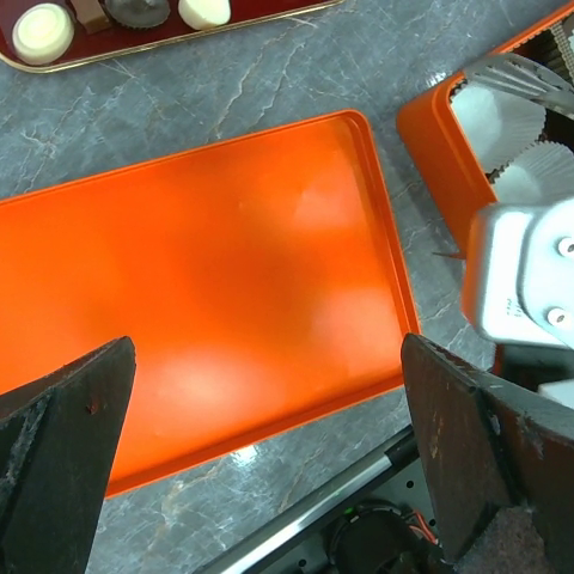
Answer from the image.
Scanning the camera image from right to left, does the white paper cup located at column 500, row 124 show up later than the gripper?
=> no
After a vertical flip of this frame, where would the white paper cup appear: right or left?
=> right
